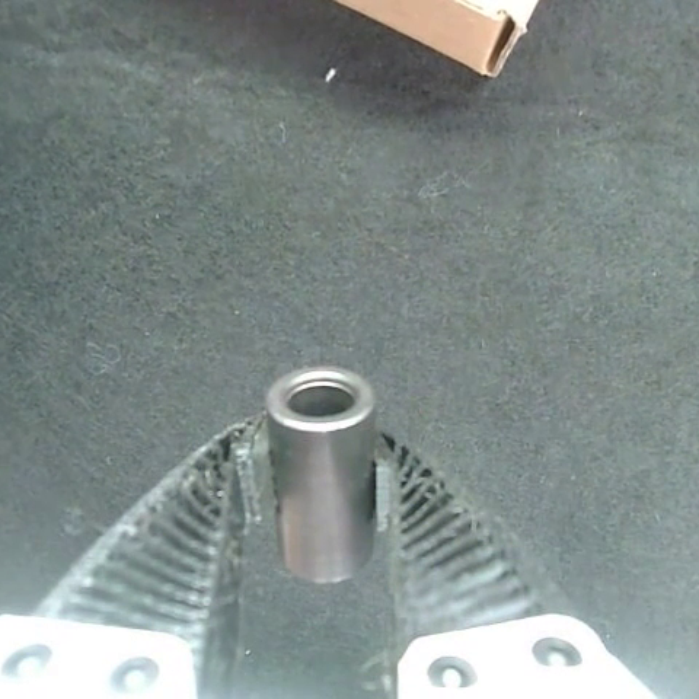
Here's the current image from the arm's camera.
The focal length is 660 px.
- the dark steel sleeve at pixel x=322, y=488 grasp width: 1.9cm
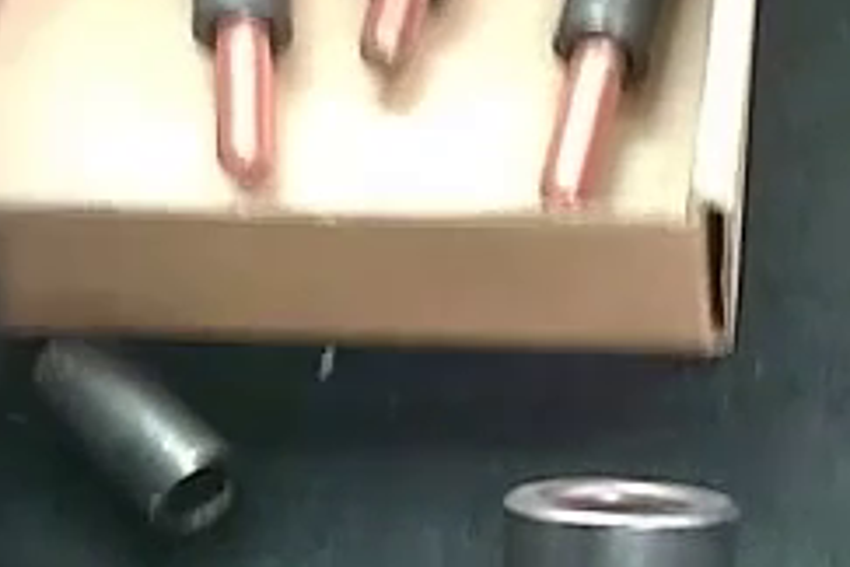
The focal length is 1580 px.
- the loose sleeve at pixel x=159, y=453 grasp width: 1.7cm
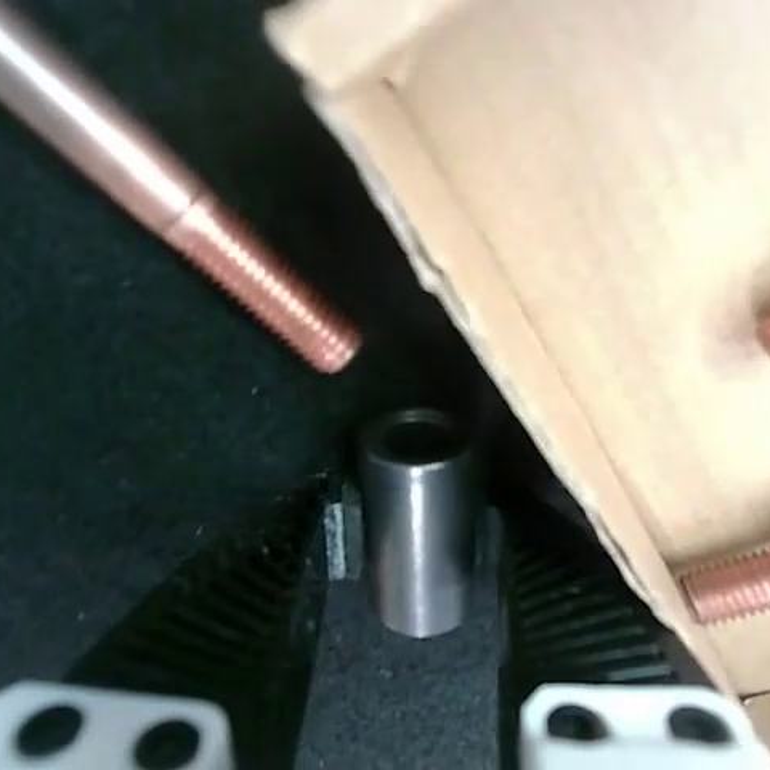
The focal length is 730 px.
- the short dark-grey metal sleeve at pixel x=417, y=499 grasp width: 1.8cm
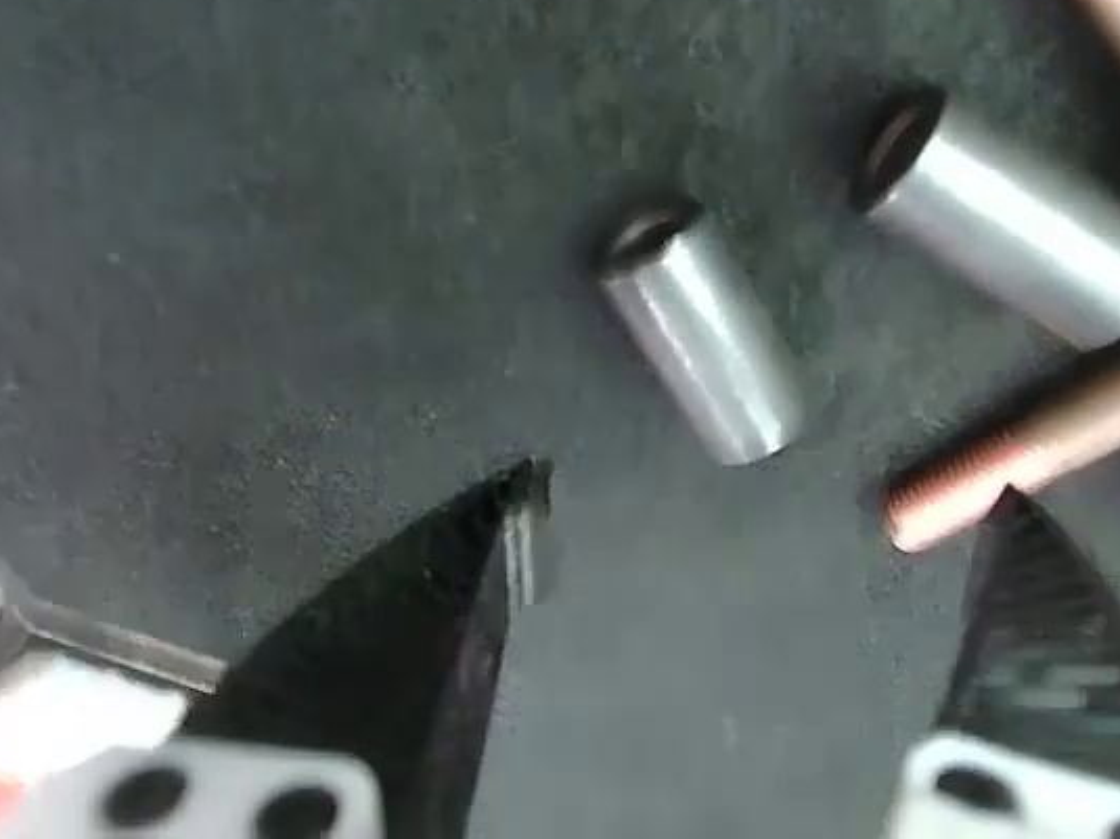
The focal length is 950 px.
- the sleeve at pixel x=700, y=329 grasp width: 1.8cm
